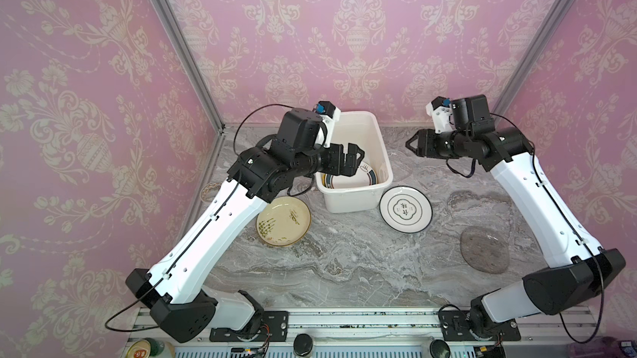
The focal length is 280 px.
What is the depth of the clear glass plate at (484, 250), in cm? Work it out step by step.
Endpoints: (460, 250), (509, 250)
True span ~ 15.0 cm
Span in pixels = 509 - 460 = 49 px
Depth = focal length * true span / span in pixels = 280 * 15.0 / 49 = 85.7 cm
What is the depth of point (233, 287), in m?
0.826
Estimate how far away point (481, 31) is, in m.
0.945
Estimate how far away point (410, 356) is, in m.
0.717
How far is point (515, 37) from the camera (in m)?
0.956
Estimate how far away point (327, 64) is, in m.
1.040
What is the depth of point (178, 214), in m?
0.978
